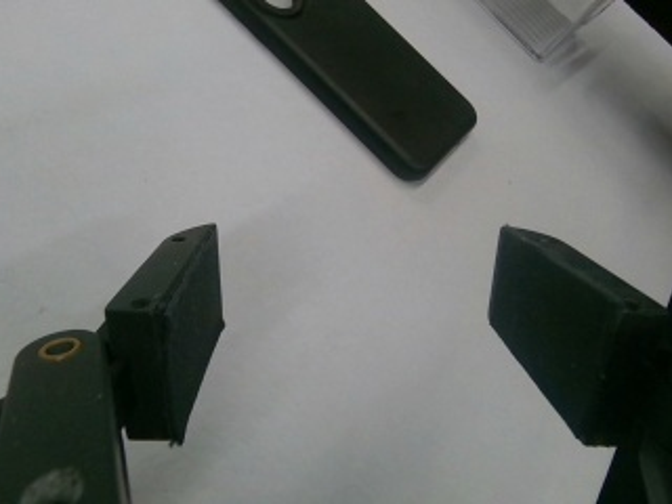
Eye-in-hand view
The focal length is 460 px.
Which is nearer to the camera, would you say: pixel column 534, row 192 or pixel column 397, row 269?
1) pixel column 534, row 192 2) pixel column 397, row 269
2)
please estimate depth for pixel column 507, row 135
1) 431 mm 2) 278 mm 3) 669 mm 4) 1036 mm
2)
Is the distance from the camera to pixel column 55, row 120 greater than the distance to pixel column 91, row 355?
1) Yes 2) No
1)
